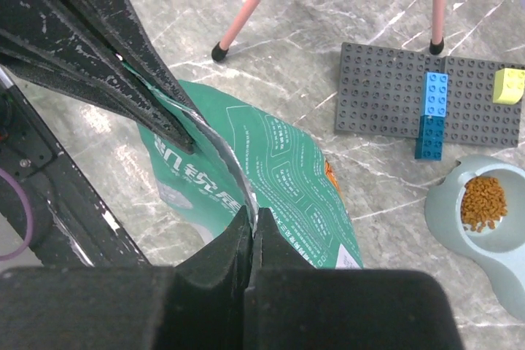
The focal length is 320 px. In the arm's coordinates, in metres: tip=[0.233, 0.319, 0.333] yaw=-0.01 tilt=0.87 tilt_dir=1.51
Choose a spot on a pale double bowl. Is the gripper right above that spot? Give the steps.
Pale double bowl: at (442, 219)
Going straight down, the gripper lands at: (253, 186)
Error right in the image ≈ 0.278 m
Error up in the image ≈ -0.048 m
Image right, in the arm's axes = (cos(yaw), sin(yaw)) = (cos(-0.01), sin(-0.01)) = (1.000, -0.010)
Image up, in the arm's axes = (-sin(yaw), cos(yaw)) = (0.010, 1.000)
Move = error right × image right + error up × image up = 0.278 × (1.000, -0.010) + (-0.048) × (0.010, 1.000) = (0.278, -0.051) m
Goal = tip + move = (0.233, 0.319) + (0.278, -0.051) = (0.511, 0.268) m
Distance to move = √(0.278² + (-0.051)²) = 0.283 m
Lined up (within 0.02 m)? 0.283 ≥ 0.02, so no
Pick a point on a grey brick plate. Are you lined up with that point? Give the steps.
Grey brick plate: at (392, 95)
Going straight down, the gripper lands at: (253, 186)
Error right in the image ≈ 0.205 m
Error up in the image ≈ 0.135 m
Image right, in the arm's axes = (cos(yaw), sin(yaw)) = (cos(-0.01), sin(-0.01)) = (1.000, -0.010)
Image up, in the arm's axes = (-sin(yaw), cos(yaw)) = (0.010, 1.000)
Move = error right × image right + error up × image up = 0.205 × (1.000, -0.010) + 0.135 × (0.010, 1.000) = (0.206, 0.133) m
Goal = tip + move = (0.233, 0.319) + (0.206, 0.133) = (0.439, 0.452) m
Distance to move = √(0.206² + 0.133²) = 0.245 m
Lined up (within 0.02 m)? 0.245 ≥ 0.02, so no
